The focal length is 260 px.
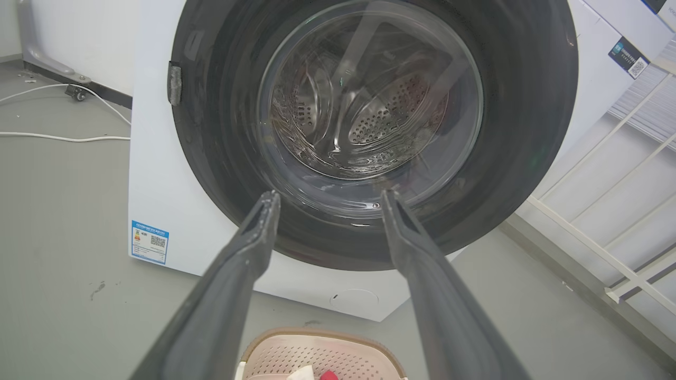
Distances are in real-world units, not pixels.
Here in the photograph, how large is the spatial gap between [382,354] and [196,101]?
1.782ft

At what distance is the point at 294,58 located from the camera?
35.4cm

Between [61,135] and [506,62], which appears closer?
[506,62]

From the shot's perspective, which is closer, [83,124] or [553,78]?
[553,78]

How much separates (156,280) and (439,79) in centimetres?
70.2

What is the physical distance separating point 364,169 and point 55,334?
2.090ft

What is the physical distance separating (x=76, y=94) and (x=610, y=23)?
4.829 feet

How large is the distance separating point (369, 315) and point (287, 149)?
51.2cm

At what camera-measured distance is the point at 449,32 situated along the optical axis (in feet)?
0.992

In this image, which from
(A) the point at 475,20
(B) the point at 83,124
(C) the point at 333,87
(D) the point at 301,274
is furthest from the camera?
(B) the point at 83,124

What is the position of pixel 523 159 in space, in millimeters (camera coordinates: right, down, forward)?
(258, -31, 355)

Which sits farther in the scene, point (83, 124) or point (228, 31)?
point (83, 124)

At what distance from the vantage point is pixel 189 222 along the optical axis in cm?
50.0

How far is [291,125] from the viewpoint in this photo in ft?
1.397

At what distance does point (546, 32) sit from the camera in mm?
272

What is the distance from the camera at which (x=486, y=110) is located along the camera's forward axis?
343mm

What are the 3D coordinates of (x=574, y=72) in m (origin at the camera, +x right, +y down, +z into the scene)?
(0.275, -0.127, 0.289)

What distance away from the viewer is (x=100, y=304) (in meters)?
0.498

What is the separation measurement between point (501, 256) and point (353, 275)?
1071 mm

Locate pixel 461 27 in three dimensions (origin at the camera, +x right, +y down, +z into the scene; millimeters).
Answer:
(142, -177, 293)

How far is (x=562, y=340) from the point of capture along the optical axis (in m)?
0.978

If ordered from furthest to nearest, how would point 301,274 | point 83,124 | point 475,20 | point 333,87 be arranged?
1. point 83,124
2. point 301,274
3. point 333,87
4. point 475,20

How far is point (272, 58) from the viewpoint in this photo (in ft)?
1.106
